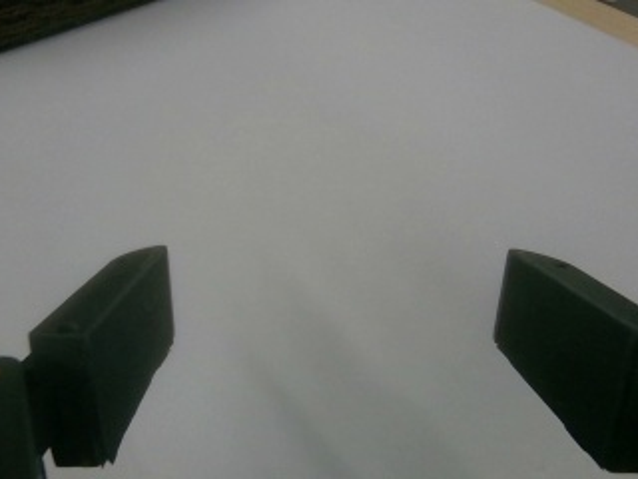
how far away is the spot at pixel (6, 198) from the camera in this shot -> Roughly 23.5 cm.
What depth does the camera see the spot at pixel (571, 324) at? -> Roughly 7.9 cm from the viewpoint.
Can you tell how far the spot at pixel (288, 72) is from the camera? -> It's about 31.7 cm away.
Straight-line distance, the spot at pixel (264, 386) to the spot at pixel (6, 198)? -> Roughly 18.2 cm in a straight line.
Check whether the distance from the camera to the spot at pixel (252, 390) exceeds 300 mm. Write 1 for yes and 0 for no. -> 0
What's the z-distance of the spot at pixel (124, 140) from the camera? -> 26.6 cm or so.
